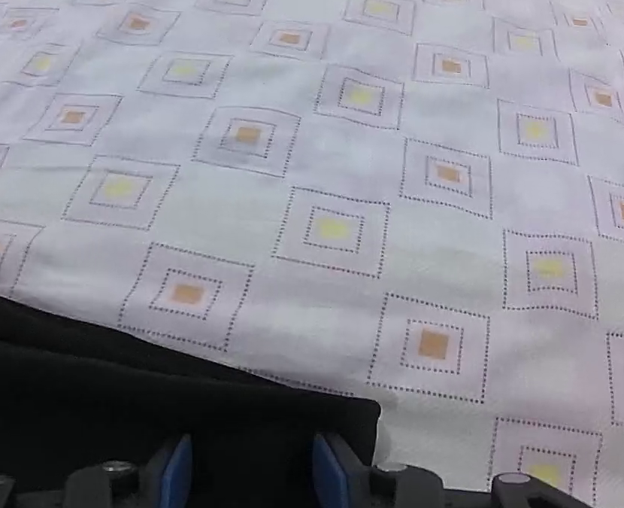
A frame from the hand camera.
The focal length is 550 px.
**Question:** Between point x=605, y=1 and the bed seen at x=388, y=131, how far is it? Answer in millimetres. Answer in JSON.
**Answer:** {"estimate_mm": 252}

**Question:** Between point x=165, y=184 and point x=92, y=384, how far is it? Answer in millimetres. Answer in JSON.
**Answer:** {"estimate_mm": 103}

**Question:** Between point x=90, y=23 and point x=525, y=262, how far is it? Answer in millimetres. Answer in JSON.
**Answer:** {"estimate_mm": 269}

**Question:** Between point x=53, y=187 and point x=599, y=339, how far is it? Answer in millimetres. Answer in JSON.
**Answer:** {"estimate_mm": 229}

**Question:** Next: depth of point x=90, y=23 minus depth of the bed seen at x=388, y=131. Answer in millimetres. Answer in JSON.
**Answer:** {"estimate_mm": 46}

